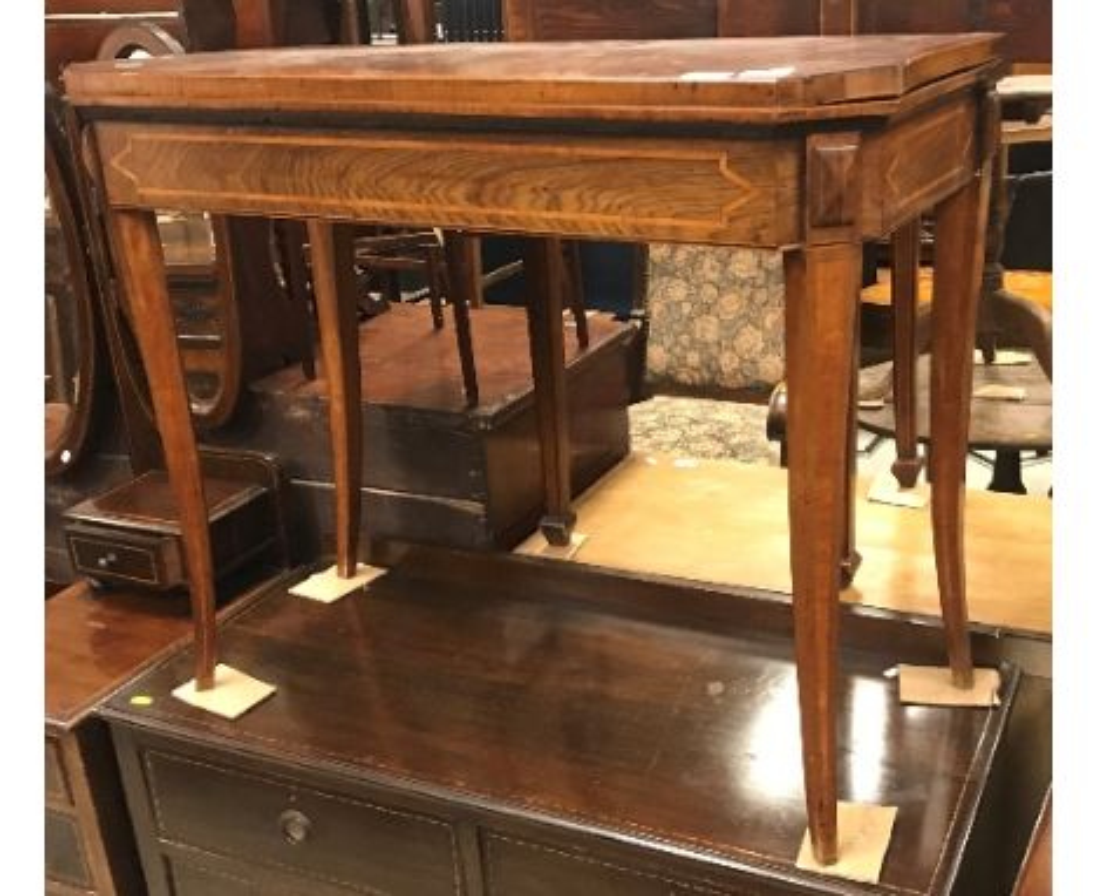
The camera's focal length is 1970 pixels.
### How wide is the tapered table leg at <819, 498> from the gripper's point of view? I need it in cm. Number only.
5

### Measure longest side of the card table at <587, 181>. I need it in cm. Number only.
90

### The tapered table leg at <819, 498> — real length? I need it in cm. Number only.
59

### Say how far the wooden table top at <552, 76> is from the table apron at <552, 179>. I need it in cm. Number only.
10

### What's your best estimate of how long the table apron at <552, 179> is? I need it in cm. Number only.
85

